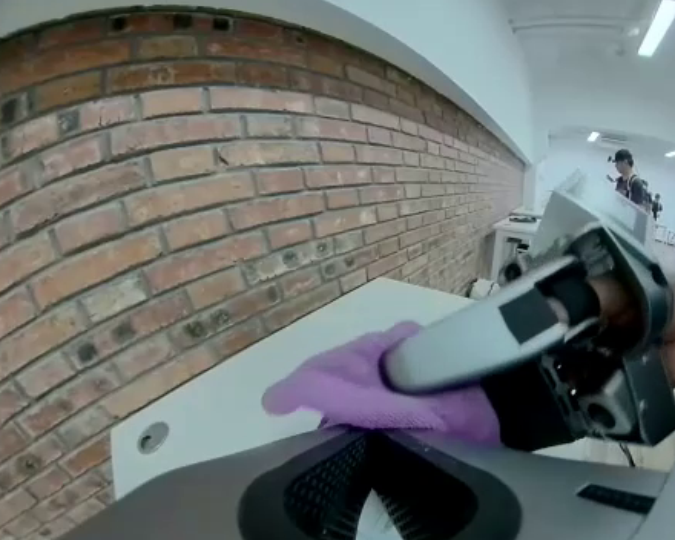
Input: Kindly provide the distance between the point at (x=338, y=310) and the point at (x=160, y=198). Give it in centimetres.
Output: 45.1 centimeters.
Input: Kindly provide the distance between the point at (x=513, y=149) and the point at (x=194, y=181). Give it in centimetres.
Output: 272.2 centimeters.
Input: Kindly provide the distance between the point at (x=252, y=299) and the point at (x=229, y=424). Give it in centimetres.
Output: 25.6 centimeters.
Input: Which of these is closer to the viewer: the point at (x=229, y=424) or the point at (x=160, y=198)?
Output: The point at (x=229, y=424).
Input: Check which of the point at (x=252, y=299) and the point at (x=513, y=149) is farther from the camera.
Output: The point at (x=513, y=149).
